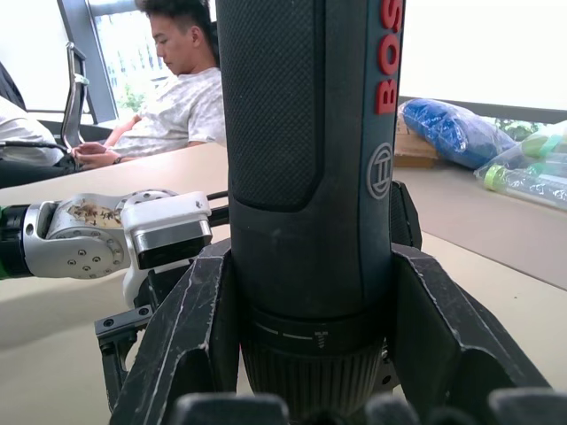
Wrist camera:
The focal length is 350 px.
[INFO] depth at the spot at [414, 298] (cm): 7.0
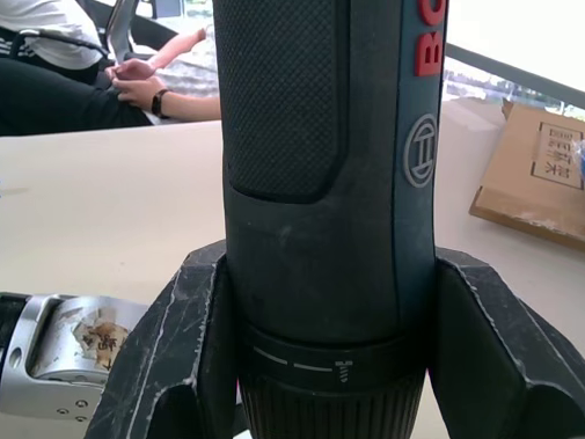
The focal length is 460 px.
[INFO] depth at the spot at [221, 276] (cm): 7.8
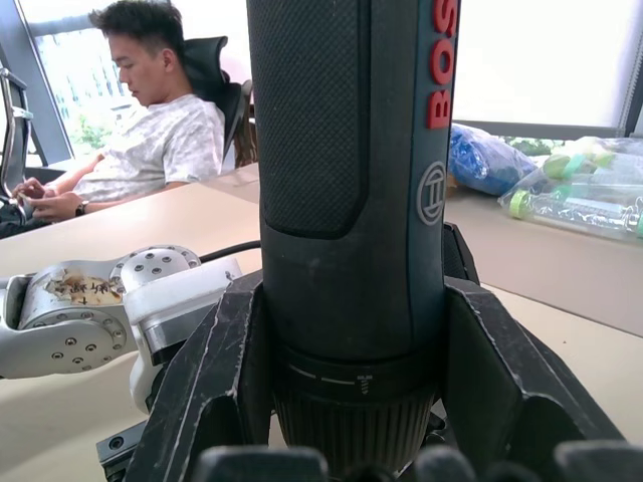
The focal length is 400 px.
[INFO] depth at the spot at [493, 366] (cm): 6.2
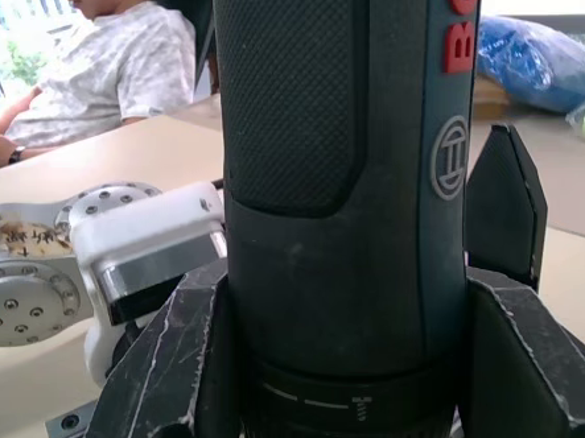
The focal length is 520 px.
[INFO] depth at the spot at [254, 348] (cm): 7.9
